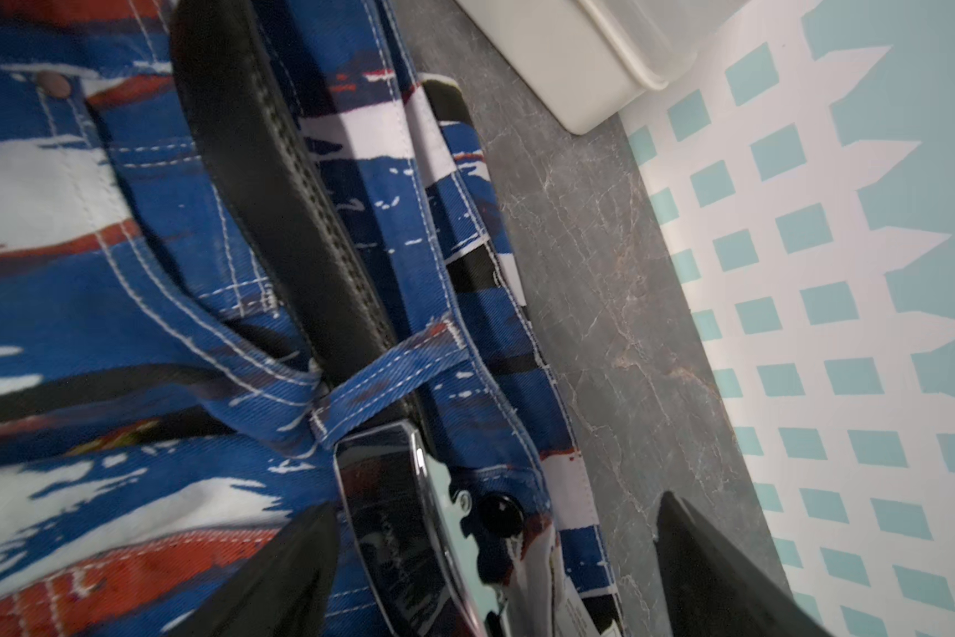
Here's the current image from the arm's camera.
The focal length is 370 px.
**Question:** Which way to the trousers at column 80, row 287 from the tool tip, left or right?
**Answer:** Left

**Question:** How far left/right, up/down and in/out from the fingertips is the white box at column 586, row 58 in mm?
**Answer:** 63 millimeters right, 127 millimeters up, 238 millimeters forward

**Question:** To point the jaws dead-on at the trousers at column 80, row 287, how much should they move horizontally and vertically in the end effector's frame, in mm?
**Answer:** 114 millimeters left, 51 millimeters up

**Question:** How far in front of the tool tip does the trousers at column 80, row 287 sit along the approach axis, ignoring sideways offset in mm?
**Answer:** 33 millimeters

